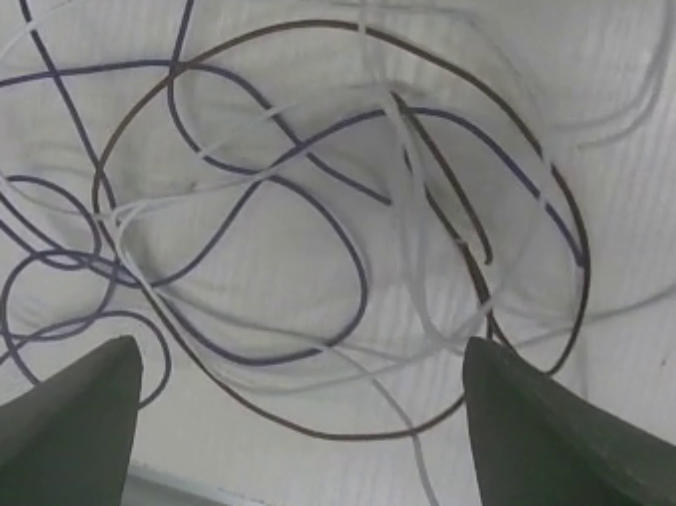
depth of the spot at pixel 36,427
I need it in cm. 9.8
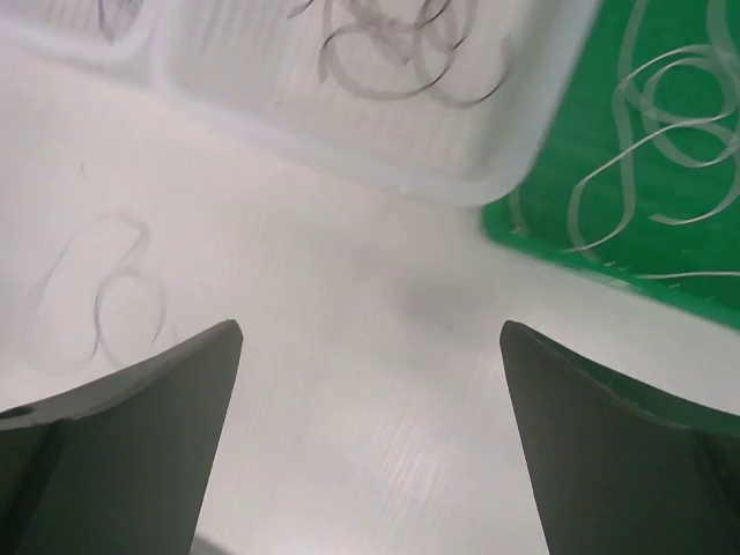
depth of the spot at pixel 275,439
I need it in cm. 39.2
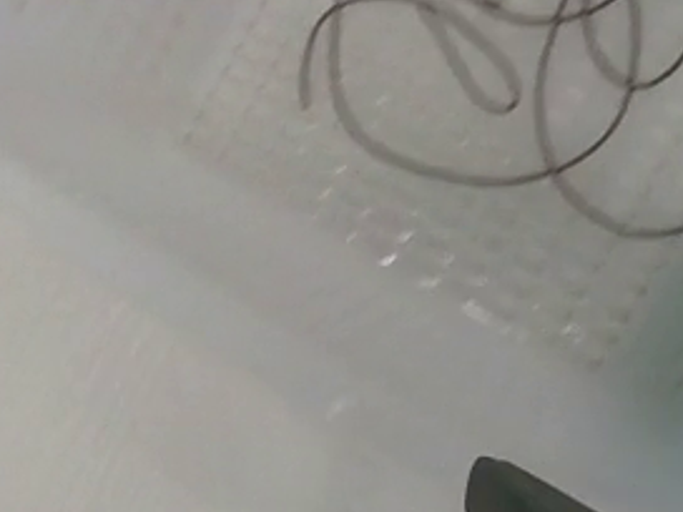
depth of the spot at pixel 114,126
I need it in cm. 36.8
